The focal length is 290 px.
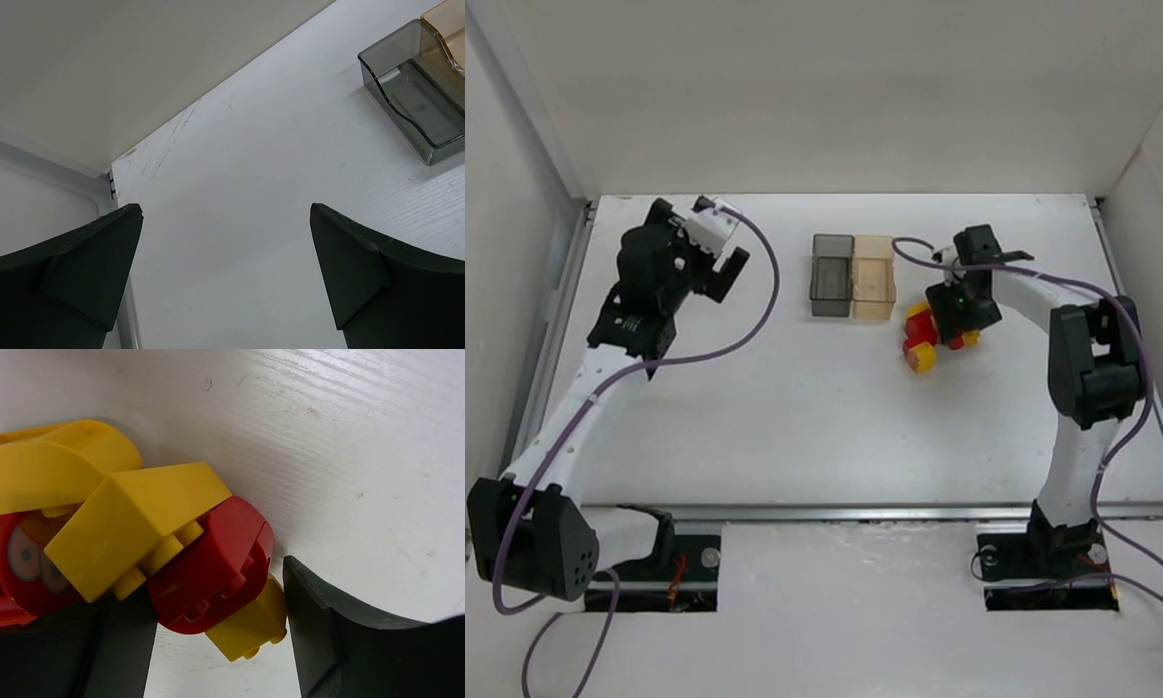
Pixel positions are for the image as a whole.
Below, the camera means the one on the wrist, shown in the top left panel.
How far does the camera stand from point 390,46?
36.4 cm

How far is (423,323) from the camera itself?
63 millimetres

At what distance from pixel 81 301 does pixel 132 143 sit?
1.797ft

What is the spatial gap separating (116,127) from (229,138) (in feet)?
0.763

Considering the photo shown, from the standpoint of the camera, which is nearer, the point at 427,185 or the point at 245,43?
the point at 427,185

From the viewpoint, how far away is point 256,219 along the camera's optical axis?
424 millimetres

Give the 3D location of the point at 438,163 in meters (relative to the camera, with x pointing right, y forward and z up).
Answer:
(0.246, 0.340, 0.019)

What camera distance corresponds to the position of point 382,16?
439mm

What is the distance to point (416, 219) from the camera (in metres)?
0.331

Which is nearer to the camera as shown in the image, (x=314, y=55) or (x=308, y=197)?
(x=308, y=197)

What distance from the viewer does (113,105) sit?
513 millimetres

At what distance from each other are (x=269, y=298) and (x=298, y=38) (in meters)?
0.432

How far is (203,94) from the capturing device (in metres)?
0.562

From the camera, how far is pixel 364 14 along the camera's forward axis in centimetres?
45.5

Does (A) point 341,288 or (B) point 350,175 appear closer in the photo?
(A) point 341,288

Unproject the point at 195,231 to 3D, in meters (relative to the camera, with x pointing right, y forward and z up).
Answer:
(-0.063, 0.465, -0.087)

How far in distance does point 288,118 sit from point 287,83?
2.74 inches

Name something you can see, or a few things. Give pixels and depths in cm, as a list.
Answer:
- amber bin (447,21): 35.8 cm
- grey bin (414,94): 37.8 cm
